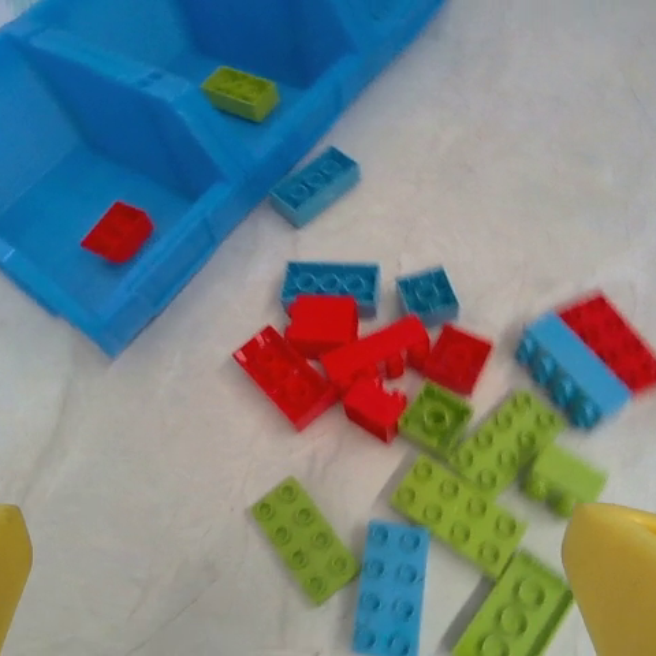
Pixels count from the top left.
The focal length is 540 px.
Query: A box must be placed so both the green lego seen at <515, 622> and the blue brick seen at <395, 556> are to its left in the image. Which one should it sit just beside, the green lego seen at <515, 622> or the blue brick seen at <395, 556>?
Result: the green lego
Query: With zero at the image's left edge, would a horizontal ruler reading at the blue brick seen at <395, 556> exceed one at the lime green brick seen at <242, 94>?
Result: yes
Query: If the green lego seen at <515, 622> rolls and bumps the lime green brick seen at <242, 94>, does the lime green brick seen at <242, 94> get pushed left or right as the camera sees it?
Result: left
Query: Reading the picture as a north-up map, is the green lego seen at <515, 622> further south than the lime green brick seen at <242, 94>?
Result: yes
